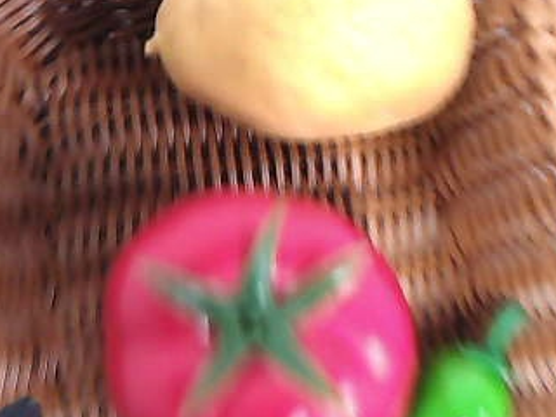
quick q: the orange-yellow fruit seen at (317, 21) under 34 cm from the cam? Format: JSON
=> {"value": true}
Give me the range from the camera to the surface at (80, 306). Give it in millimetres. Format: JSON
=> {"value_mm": 255}
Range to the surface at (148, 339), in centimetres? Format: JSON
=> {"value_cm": 19.0}
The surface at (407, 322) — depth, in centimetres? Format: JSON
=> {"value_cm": 20.8}
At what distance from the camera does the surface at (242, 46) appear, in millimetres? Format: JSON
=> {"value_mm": 214}
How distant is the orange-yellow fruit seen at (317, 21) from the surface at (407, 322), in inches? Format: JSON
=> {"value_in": 3.3}
